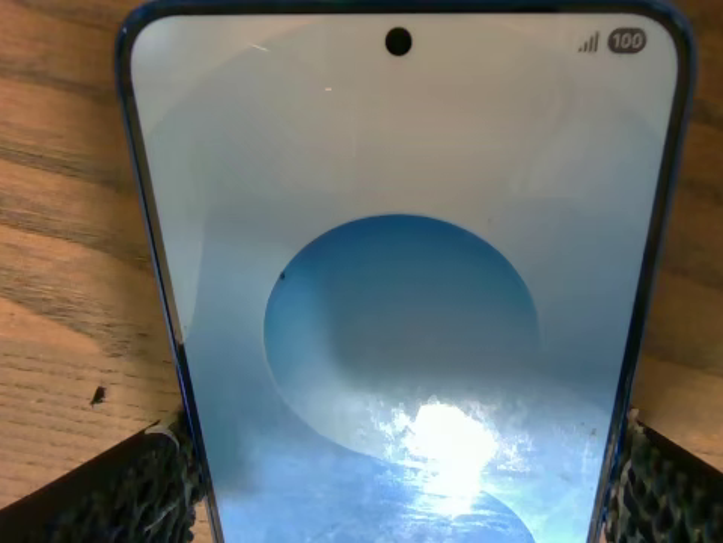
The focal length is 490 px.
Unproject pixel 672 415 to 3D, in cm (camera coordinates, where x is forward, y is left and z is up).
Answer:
(8.7, -5.9, -2.7)

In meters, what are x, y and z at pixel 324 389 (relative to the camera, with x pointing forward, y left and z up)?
(0.085, 0.006, -0.020)

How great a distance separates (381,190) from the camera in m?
0.071

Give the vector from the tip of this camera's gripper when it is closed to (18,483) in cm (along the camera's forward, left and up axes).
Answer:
(1.4, 8.0, -1.1)

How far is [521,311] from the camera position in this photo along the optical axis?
0.076 m

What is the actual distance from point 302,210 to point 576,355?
1.98 inches

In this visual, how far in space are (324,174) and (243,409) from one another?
1.77 inches

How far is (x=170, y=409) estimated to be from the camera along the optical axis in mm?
97

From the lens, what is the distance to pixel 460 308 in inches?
3.03

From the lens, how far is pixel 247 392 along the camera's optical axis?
0.087m

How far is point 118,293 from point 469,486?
0.072 m

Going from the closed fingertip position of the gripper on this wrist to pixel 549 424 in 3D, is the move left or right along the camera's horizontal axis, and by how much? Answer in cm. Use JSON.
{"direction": "right", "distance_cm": 2.5}

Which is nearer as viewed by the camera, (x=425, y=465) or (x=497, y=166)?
(x=497, y=166)

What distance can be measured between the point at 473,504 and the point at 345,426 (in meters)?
0.030

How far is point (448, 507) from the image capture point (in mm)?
92

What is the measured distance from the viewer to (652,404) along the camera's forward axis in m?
0.087

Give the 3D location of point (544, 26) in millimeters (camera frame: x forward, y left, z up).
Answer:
(62, -24, 32)

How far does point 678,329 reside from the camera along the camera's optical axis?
8.1cm

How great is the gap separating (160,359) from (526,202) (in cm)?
7.0

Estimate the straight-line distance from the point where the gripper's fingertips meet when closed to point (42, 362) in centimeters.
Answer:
6.9

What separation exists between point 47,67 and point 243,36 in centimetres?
3.1

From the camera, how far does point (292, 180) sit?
0.237ft

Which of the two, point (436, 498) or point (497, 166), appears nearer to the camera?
point (497, 166)
